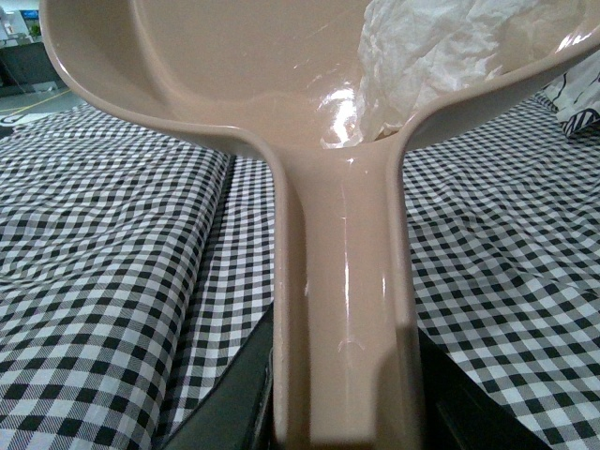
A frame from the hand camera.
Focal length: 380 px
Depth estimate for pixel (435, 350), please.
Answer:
about 8.4cm
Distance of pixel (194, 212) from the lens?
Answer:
about 49.4cm
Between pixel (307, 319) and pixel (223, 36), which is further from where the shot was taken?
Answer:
pixel (223, 36)
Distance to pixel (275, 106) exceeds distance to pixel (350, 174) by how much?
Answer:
about 8.3cm
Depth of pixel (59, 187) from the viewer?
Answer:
about 54.8cm
